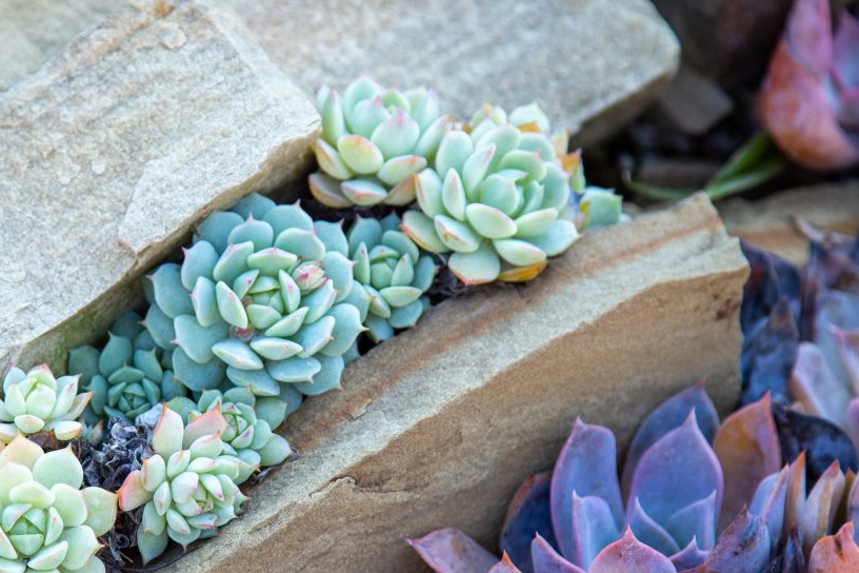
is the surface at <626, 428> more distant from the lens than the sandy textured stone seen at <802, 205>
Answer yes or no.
no

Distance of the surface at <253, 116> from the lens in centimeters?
61.0

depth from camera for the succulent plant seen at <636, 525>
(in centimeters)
61.0

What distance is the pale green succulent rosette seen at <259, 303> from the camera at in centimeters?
58.1

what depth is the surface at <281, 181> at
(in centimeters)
62.9

